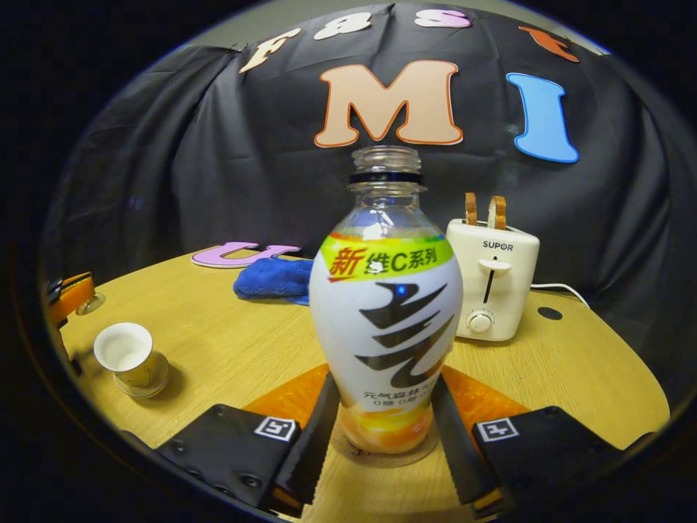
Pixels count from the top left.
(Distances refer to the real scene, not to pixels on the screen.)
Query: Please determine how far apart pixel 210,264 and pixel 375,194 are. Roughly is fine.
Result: 72 centimeters
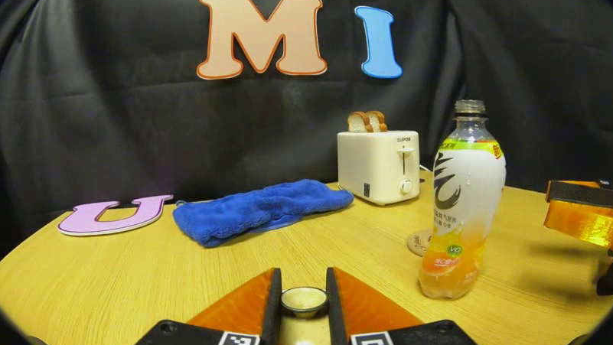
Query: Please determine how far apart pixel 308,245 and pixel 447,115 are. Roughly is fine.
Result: 72 centimeters
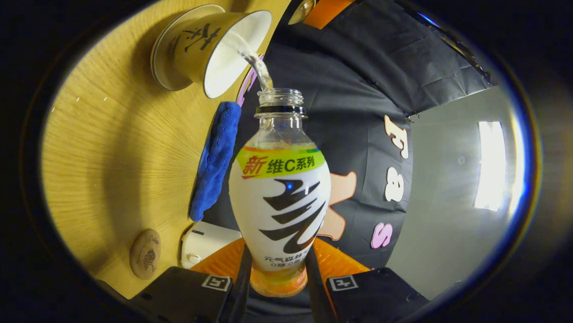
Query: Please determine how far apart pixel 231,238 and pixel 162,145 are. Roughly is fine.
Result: 32 centimeters
